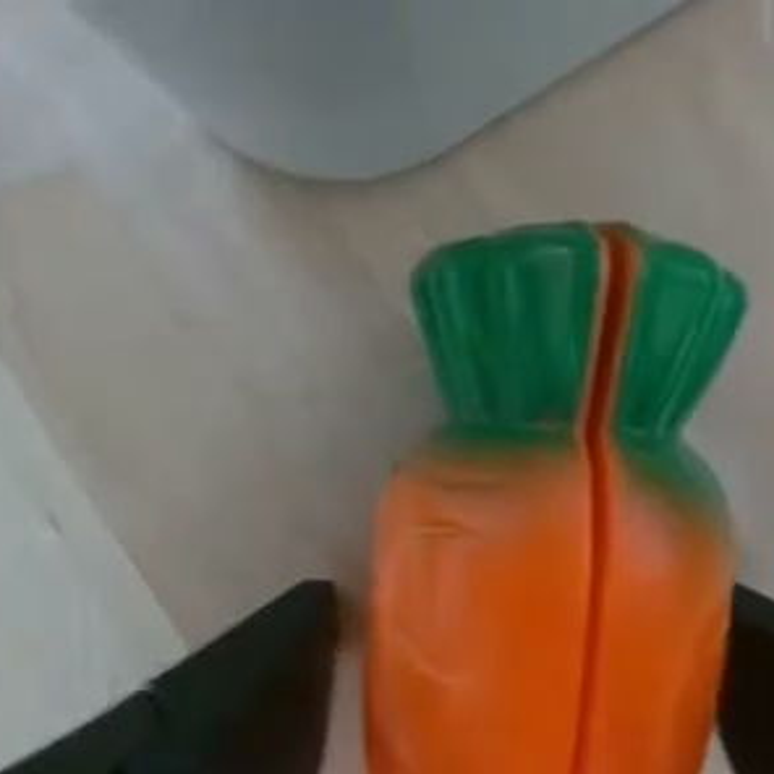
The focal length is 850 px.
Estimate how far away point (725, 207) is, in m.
0.11
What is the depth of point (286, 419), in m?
0.11
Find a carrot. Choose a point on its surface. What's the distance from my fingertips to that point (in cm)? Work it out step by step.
Where the fingertips would meet: at (527, 627), depth ≈ 11.0 cm
Carrot: at (555, 539), depth ≈ 7.7 cm
Ahead = object depth − fingertip depth = 7.7 − 11.0 = -3.3 cm
Right of the fingertips ≈ 0.0 cm
Down from the fingertips ≈ -1.4 cm
Total distance = √(ahead² + right² + down²) = √((-3.3)² + 0.0² + (-1.4)²) = 3.6 cm
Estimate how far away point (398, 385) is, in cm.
11.1
